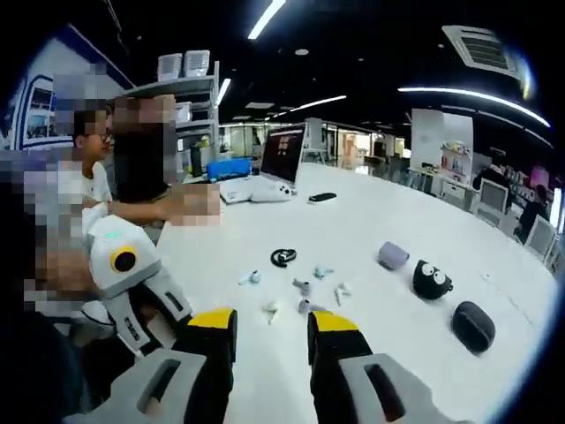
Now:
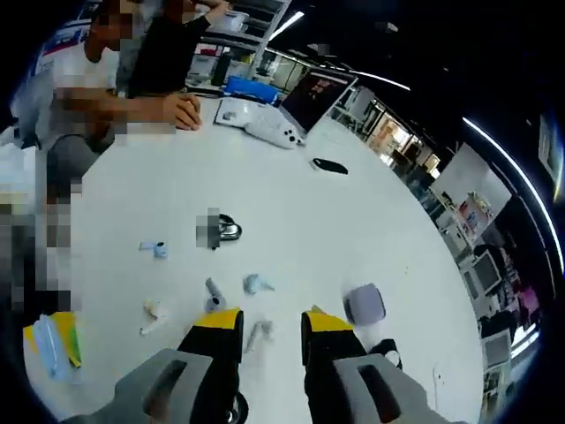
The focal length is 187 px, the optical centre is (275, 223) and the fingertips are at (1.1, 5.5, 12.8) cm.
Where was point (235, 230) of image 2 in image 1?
[292, 253]
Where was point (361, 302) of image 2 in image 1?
[388, 255]
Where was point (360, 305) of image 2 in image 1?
[389, 257]
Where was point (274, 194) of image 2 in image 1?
[300, 229]
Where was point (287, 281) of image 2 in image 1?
[338, 264]
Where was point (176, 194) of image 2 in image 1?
[240, 251]
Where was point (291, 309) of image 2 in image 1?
[351, 276]
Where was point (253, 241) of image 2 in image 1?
[305, 254]
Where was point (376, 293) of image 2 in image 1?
[394, 246]
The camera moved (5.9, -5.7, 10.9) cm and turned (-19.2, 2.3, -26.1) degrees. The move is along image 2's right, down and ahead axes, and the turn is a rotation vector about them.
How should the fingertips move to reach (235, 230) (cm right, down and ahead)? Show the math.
In image 1: (292, 253)
Lens distortion: small
Corrected for the turn = (292, 253) rotated by (19.2, -2.3, 26.1) degrees = (284, 195)
Parallax in x = 284 - 235 = 49 px
Pixels from centre = 284 - 275 = 9 px
Depth = (focal length * move right - pixels from centre * move ahead) / parallax = (187 * 5.9 - 9 * 10.9) / 49 = (1103.3 - 98.1) / 49 = 1005.2 / 49 = 20.5 cm
Right of the camera ~ -4.5 cm
Down from the camera ~ 0.7 cm
From the fingertips = (right, down, depth) - fingertips = (-4.5, 0.7, 20.5) - (1.1, 5.5, 12.8) = (-5.6, -4.8, 7.7) cm
Between the fingers? no
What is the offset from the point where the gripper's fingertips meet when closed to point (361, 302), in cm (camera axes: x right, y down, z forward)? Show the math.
In image 1: (388, 255)
Lens distortion: large, but it has little effect on this depth
Corrected for the turn = (388, 255) rotated by (19.2, -2.3, 26.1) degrees = (363, 236)
Parallax in y = 236 - 302 = -66 px
Pixels from centre = 236 - 223 = 13 px
Depth = (focal length * move down - pixels from centre * move ahead) / parallax = (187 * (-5.7) - 13 * 10.9) / (-66) = (-1065.9 - 141.7) / (-66) = -1207.6 / (-66) = 18.3 cm
Right of the camera ~ 9.8 cm
Down from the camera ~ 9.0 cm
From the fingertips = (right, down, depth) - fingertips = (9.8, 9.0, 18.3) - (1.1, 5.5, 12.8) = (8.7, 3.5, 5.5) cm
Between the fingers? no
